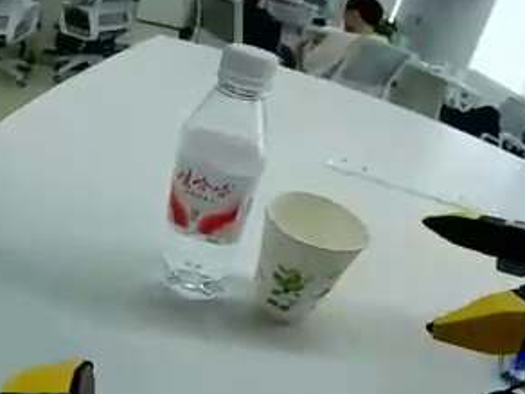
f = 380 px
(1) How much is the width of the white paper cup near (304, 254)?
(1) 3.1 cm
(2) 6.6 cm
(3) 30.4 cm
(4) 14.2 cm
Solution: (2)
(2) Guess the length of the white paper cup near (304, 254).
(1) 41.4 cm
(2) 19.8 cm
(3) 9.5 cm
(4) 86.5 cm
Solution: (3)
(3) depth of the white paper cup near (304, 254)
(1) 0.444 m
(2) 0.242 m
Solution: (2)
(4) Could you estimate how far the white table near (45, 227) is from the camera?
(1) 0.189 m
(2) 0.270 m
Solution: (2)
